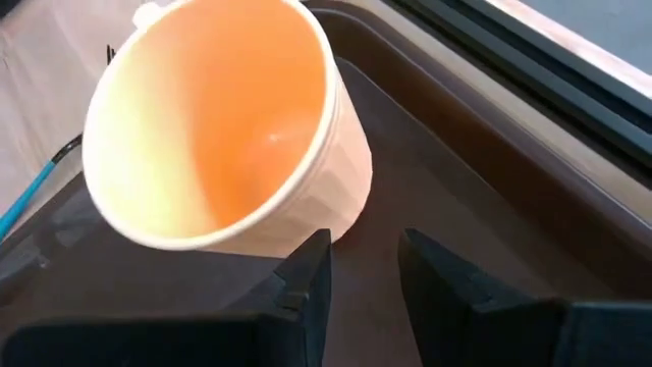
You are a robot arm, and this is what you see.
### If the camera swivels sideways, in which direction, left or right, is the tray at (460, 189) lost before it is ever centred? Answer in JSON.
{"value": "left"}

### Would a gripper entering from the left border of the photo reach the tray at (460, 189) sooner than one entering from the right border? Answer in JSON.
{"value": "no"}

